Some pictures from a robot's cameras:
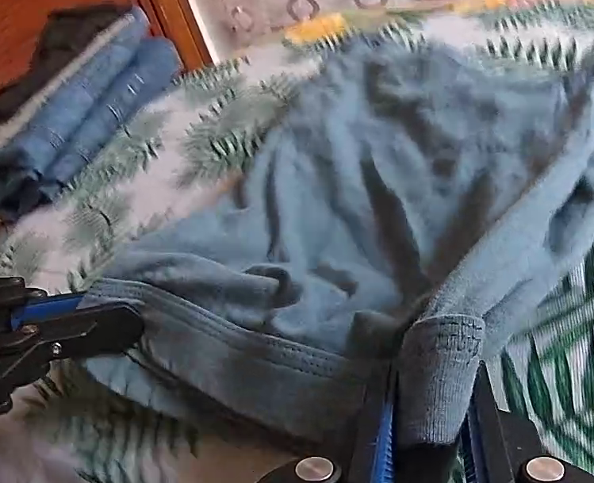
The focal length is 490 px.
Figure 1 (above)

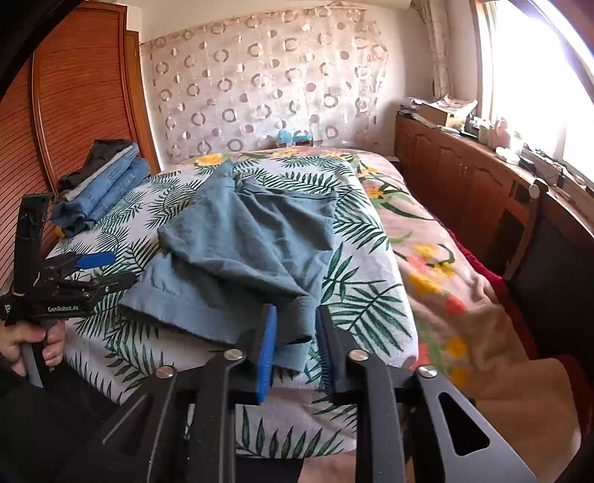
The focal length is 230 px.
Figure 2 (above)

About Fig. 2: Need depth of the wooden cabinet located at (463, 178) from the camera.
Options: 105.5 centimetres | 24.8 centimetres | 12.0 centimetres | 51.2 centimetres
105.5 centimetres

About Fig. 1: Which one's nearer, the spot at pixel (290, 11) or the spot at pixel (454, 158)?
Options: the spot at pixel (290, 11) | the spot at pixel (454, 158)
the spot at pixel (454, 158)

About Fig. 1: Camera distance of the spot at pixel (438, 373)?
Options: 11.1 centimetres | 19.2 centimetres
11.1 centimetres

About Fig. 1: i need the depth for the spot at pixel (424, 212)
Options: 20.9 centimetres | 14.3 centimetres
20.9 centimetres

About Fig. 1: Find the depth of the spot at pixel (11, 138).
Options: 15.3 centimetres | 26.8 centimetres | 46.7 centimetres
46.7 centimetres

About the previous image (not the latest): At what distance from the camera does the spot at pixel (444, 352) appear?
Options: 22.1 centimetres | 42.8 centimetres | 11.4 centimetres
11.4 centimetres

